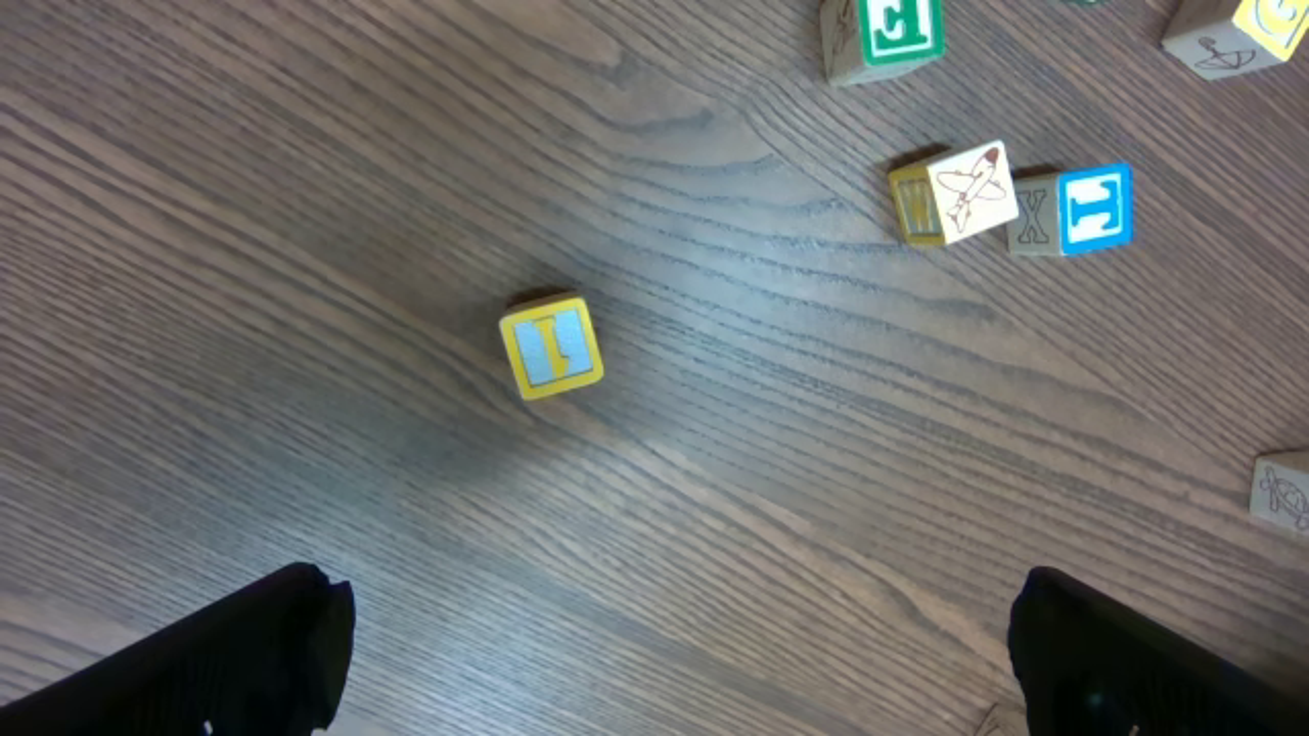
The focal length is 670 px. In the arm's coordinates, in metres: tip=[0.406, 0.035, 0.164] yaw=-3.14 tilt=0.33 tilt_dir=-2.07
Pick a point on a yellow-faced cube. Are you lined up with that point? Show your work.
Yellow-faced cube: pixel (547, 334)
Spot straight below the gripper: (585, 384)
Offset right in the picture ≈ -0.015 m
Offset up in the picture ≈ 0.024 m
Picture right, in the arm's axes = (cos(yaw), sin(yaw)) = (cos(-3.14), sin(-3.14)) = (-1.000, -0.002)
Picture up, in the arm's axes = (-sin(yaw), cos(yaw)) = (0.002, -1.000)
Move = offset right × picture right + offset up × picture up = -0.015 × (-1.000, -0.002) + 0.024 × (0.002, -1.000) = (0.015, -0.024) m
Target = tip + move = (0.406, 0.035) + (0.015, -0.024) = (0.421, 0.011) m
Length of the move = √(0.015² + (-0.024)²) = 0.028 m
Lined up (within 0.02 m)? 0.028 ≥ 0.02, so no
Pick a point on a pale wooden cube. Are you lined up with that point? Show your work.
Pale wooden cube: pixel (1279, 489)
Spot straight below the gripper: (585, 384)
Offset right in the picture ≈ 0.316 m
Offset up in the picture ≈ -0.053 m
Picture right, in the arm's axes = (cos(yaw), sin(yaw)) = (cos(-3.14), sin(-3.14)) = (-1.000, -0.002)
Picture up, in the arm's axes = (-sin(yaw), cos(yaw)) = (0.002, -1.000)
Move = offset right × picture right + offset up × picture up = 0.316 × (-1.000, -0.002) + (-0.053) × (0.002, -1.000) = (-0.316, 0.052) m
Target = tip + move = (0.406, 0.035) + (-0.316, 0.052) = (0.090, 0.087) m
Length of the move = √((-0.316)² + 0.052²) = 0.320 m
Lined up (within 0.02 m)? 0.320 ≥ 0.02, so no
